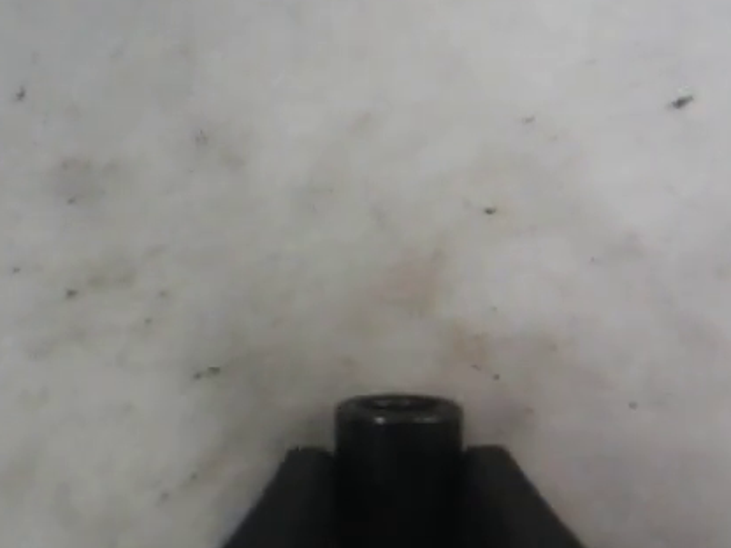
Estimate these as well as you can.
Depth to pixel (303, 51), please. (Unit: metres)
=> Around 0.131 metres.
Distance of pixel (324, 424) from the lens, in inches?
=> Around 5.2 inches.
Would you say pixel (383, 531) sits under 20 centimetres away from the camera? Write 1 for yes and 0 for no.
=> 1
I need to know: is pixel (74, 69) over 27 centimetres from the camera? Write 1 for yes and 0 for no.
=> 0
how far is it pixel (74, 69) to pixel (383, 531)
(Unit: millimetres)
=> Around 80 millimetres.
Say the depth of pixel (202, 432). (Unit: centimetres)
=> Around 13.2 centimetres.
